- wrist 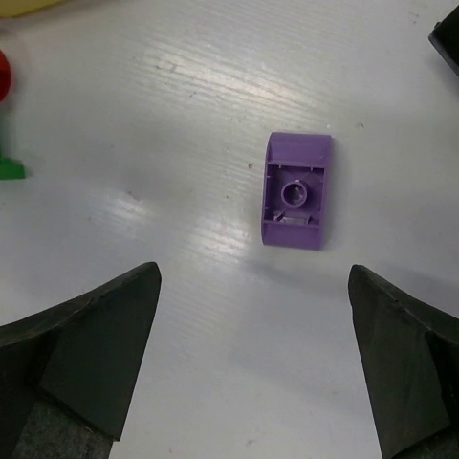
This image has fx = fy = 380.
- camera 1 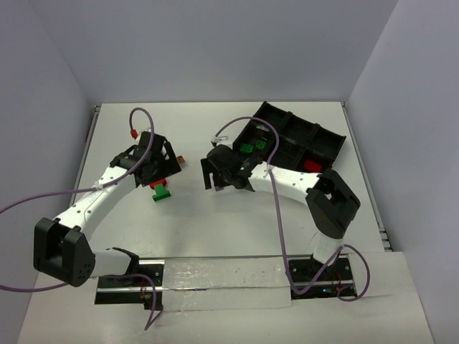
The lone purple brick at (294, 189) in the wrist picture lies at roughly 19 cm from the camera.
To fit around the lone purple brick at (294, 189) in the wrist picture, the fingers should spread 3 cm.
